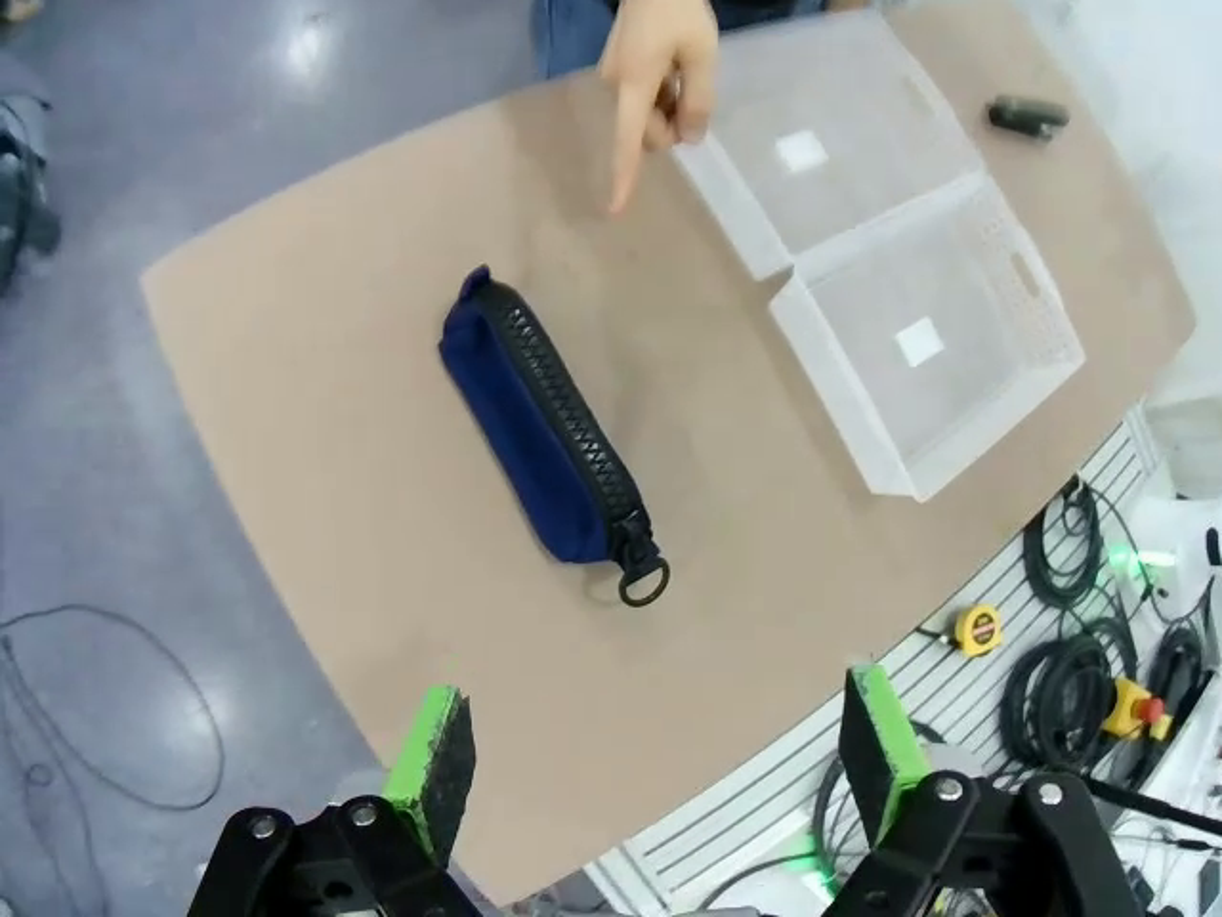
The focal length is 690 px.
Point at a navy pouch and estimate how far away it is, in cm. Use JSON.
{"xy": [579, 495], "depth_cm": 45.4}
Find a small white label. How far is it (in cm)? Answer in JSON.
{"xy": [919, 339], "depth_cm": 61.0}
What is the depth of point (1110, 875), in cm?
6.1
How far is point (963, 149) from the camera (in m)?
0.580
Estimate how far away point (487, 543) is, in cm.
50.5
